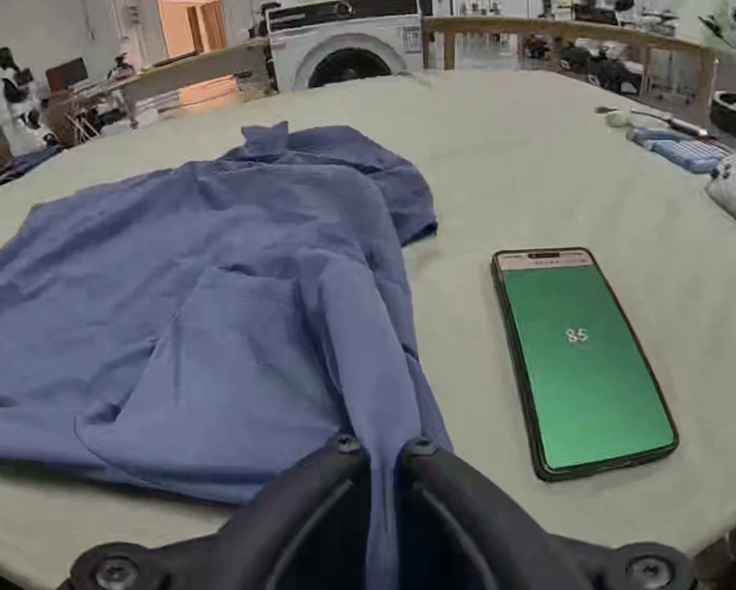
Measured from the camera, the farther of the spot at pixel (646, 450) and the spot at pixel (205, 178) is the spot at pixel (205, 178).
The segment joining the spot at pixel (633, 519) and the spot at pixel (254, 390) has a length of one hundred eighty-four millimetres.
A straight line from the spot at pixel (646, 450) to the spot at pixel (619, 400) would be thirty-one millimetres long.
From the lens, the spot at pixel (650, 345) is about one hundred eighty-eight millimetres away.
